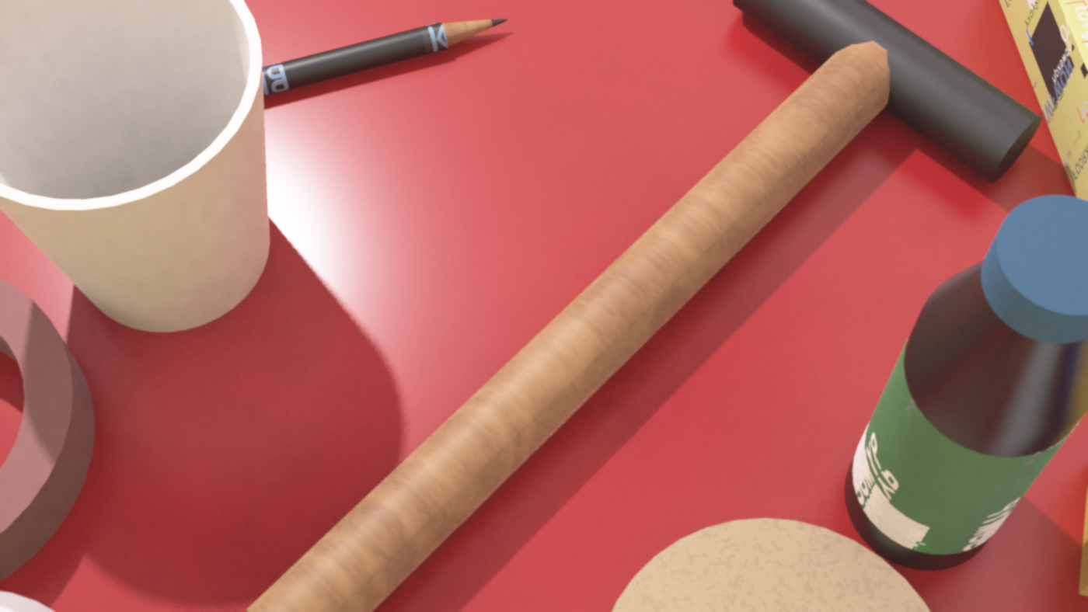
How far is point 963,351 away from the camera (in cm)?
34.3

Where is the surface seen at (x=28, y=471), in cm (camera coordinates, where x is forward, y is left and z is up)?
(42.6, 14.7, -4.7)

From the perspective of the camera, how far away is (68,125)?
464 millimetres

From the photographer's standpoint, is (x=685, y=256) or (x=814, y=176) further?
(x=814, y=176)

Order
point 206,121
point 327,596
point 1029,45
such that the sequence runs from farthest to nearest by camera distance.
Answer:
point 1029,45, point 206,121, point 327,596

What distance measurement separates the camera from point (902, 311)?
0.477 m

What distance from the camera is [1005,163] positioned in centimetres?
49.0

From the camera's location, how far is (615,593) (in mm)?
433

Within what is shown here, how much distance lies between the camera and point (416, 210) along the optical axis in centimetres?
49.6

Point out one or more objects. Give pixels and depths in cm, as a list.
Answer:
- pen (369, 54): 51.6 cm

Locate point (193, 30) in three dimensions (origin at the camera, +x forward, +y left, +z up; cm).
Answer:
(44.4, 10.4, 8.2)

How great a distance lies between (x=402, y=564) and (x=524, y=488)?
4.9 centimetres

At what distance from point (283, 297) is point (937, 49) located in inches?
9.09

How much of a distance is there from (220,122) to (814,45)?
20.0cm

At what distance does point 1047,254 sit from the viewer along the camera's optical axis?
32.0 cm

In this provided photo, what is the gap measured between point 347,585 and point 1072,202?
0.214m

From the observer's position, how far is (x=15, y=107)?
0.441 metres

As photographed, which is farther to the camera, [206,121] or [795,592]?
[206,121]
